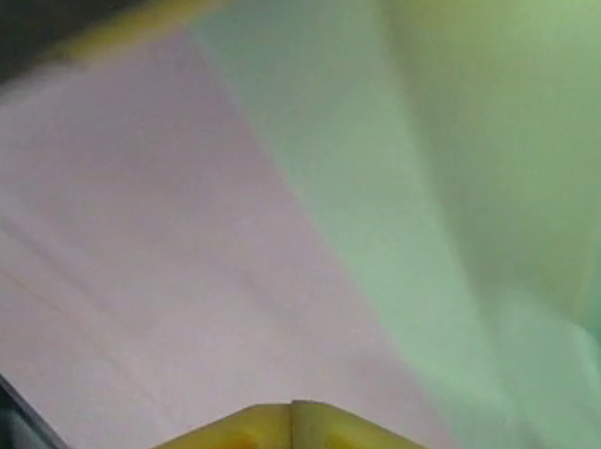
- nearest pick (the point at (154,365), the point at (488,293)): the point at (488,293)
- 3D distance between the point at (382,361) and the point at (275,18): 2.4 in
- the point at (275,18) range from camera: 4.9 in
